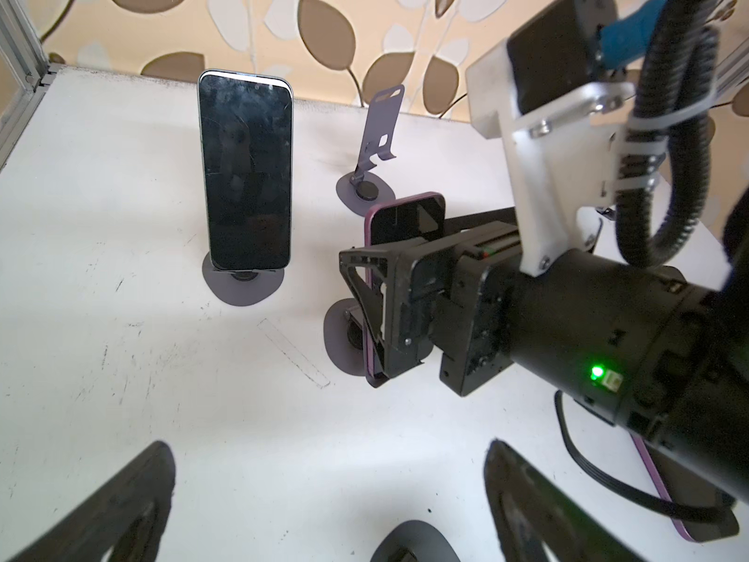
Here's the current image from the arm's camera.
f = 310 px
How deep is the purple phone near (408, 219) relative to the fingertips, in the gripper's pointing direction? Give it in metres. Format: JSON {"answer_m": 0.162}
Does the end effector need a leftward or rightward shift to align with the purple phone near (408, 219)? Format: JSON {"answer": "right"}
